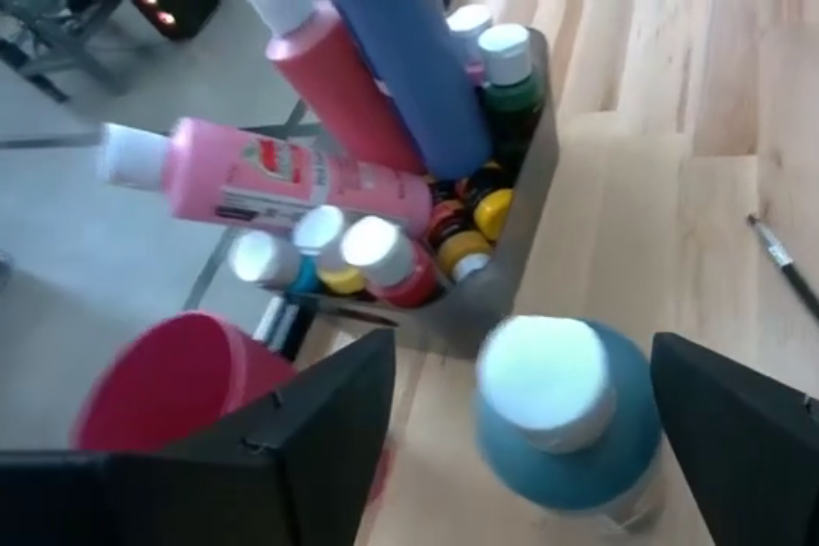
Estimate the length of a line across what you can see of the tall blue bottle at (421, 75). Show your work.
True size ≈ 4.1 cm
Endpoints: (390, 93), (456, 56)
Size in pixels = √((456 - 390)² + (93 - 56)²) = 76 px
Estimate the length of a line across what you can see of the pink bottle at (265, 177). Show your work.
True size ≈ 4.6 cm
Endpoints: (253, 226), (275, 139)
Size in pixels = √((275 - 253)² + (226 - 139)²) = 90 px
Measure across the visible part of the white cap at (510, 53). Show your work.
True size ≈ 2.5 cm
Endpoints: (483, 57), (529, 51)
Size in pixels = √((529 - 483)² + (57 - 51)²) = 46 px
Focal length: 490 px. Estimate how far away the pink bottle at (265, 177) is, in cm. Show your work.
Distance = focal length · true size / size in pixels = 490 · 4.6 / 90 = 25.0 cm
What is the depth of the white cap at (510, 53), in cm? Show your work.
Distance = focal length · true size / size in pixels = 490 · 2.5 / 46 = 26.6 cm
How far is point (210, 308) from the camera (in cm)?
163.1
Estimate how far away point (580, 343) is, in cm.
10.4
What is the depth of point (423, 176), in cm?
31.6
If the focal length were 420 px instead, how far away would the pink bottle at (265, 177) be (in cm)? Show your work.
Distance = focal length · true size / size in pixels = 420 · 4.6 / 90 = 21.5 cm
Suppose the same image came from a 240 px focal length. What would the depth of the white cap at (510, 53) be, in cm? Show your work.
Distance = focal length · true size / size in pixels = 240 · 2.5 / 46 = 13.0 cm
